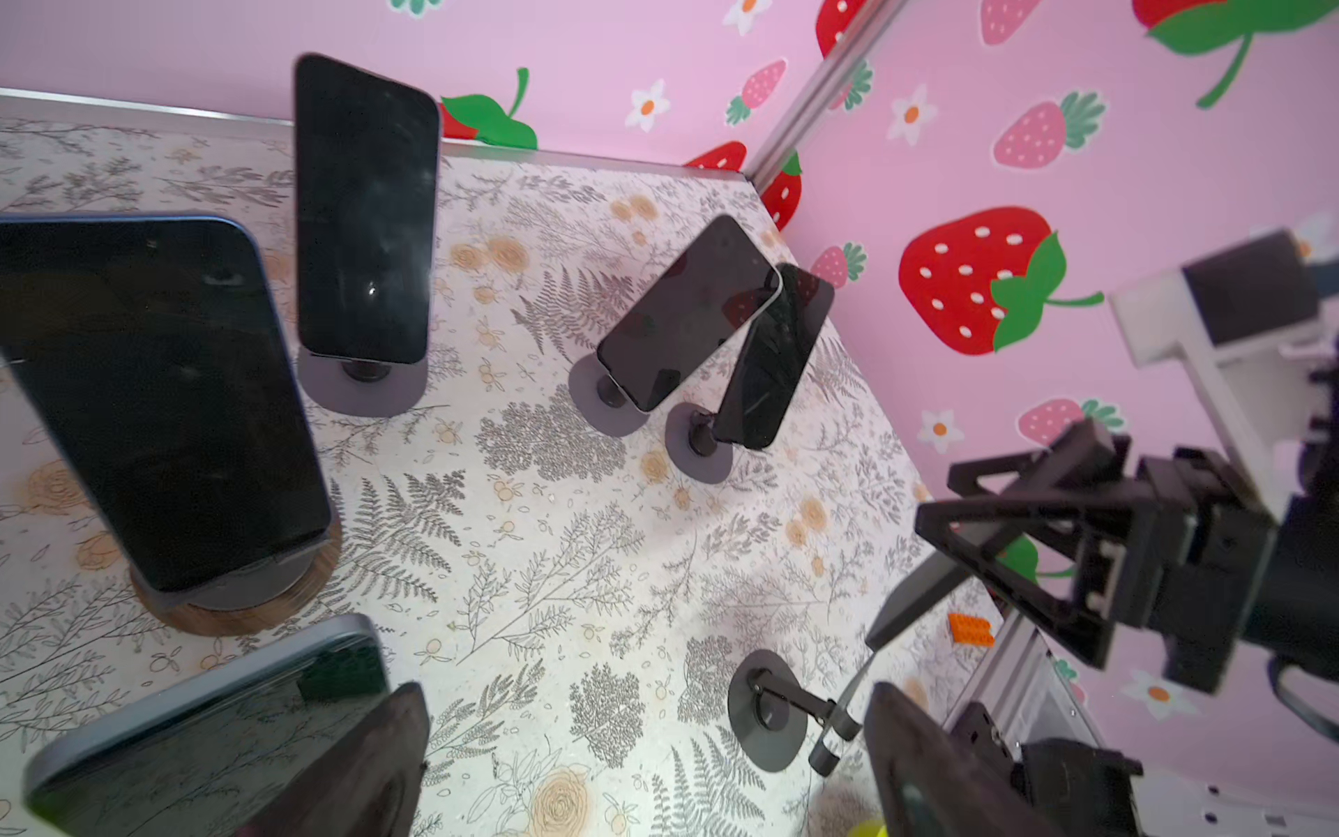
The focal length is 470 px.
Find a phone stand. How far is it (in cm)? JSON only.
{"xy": [611, 413], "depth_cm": 44.3}
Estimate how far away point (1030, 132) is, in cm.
54.1
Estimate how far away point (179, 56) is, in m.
0.348
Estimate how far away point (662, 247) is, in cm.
57.8
